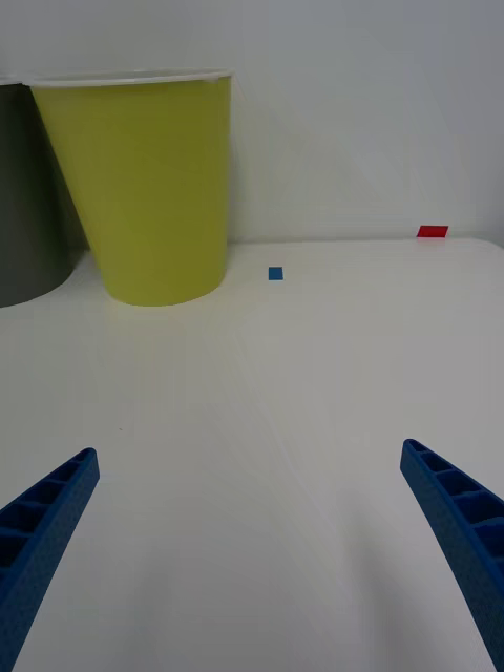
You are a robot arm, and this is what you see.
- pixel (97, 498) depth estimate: 29.0 cm
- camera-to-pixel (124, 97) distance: 34.7 cm
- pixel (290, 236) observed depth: 62.5 cm
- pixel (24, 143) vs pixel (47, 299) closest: Pixel (24, 143)
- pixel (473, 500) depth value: 11.8 cm
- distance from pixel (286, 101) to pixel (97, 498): 49.1 cm
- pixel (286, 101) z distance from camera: 51.2 cm
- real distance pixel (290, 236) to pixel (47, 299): 35.2 cm
